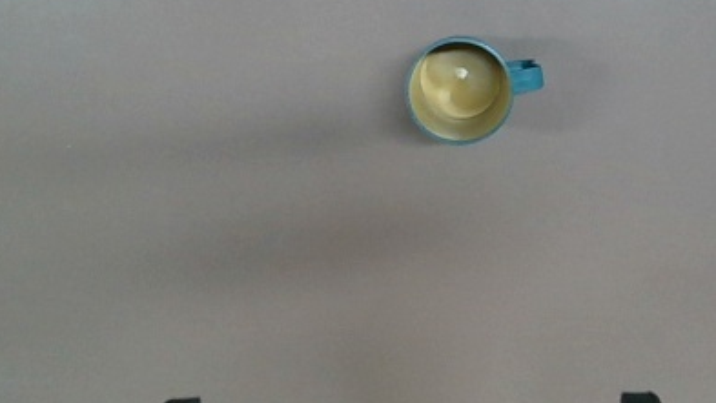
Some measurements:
- Depth of the cup from the viewer, in centimetres? Answer in JSON.
- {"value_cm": 60.5}
- I'm about to grab the cup. How wide is it, in centimetres? Answer in JSON.
- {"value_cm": 8.9}
- What depth does the camera see the handle at, in centimetres? Answer in JSON.
- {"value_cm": 59.2}
